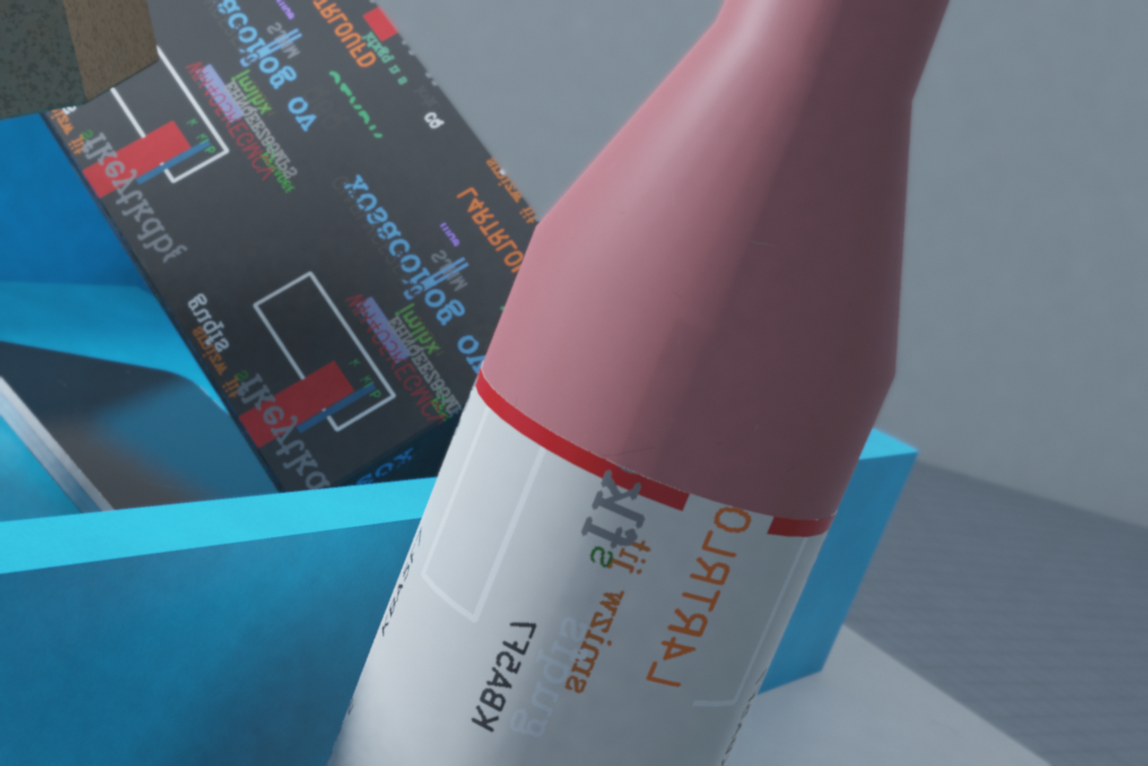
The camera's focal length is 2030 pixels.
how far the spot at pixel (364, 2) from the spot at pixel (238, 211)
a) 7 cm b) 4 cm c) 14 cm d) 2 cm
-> a
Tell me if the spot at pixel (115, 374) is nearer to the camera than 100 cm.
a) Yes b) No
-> a
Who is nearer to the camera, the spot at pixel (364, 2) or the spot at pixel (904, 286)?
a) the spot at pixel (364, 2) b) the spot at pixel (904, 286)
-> a
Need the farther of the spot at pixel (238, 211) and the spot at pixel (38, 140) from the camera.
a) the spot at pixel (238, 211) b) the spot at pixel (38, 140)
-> b
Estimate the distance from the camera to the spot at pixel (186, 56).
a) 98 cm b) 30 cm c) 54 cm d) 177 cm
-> c
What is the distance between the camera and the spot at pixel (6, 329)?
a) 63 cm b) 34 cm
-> a
